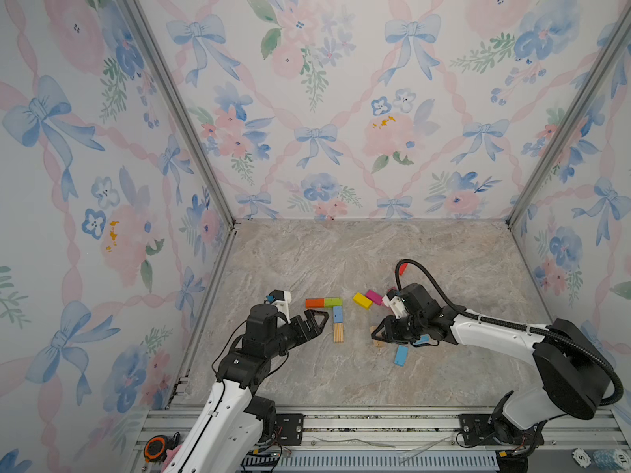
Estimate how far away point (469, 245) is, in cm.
116.1
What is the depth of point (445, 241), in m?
1.174
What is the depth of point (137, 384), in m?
0.740
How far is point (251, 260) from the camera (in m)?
1.110
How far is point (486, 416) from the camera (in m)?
0.779
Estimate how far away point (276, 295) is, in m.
0.733
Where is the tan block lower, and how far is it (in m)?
(338, 328), 0.923 m
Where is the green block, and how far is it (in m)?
(329, 302), 0.982 m
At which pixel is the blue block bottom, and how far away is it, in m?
(403, 352), 0.884 m
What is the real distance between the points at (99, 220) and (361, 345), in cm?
71.8
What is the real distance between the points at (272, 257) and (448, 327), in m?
0.725
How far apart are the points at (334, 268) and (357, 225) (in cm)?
23.9
